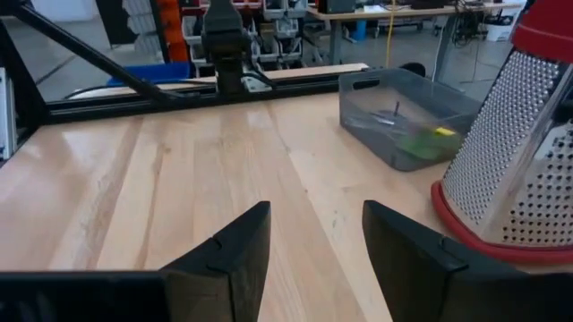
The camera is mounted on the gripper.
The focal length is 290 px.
Along the camera's viewing axis, the spot at pixel [185, 244] is 310 millimetres out.
The distance between the lens and the spot at pixel [330, 141] is 478 millimetres.
The spot at pixel [44, 83] has a depth from the camera of 2883 millimetres.
From the lens, the spot at pixel [543, 115] is about 215 millimetres away.
Along the camera's viewing axis, the spot at pixel [444, 35] is 2606 millimetres out.
A string stretched from the spot at pixel [330, 141] to the spot at pixel [44, 83] would measure 3568 millimetres.
Measured from the camera, the closer of the spot at pixel [298, 249] and the spot at pixel [495, 42] is the spot at pixel [298, 249].
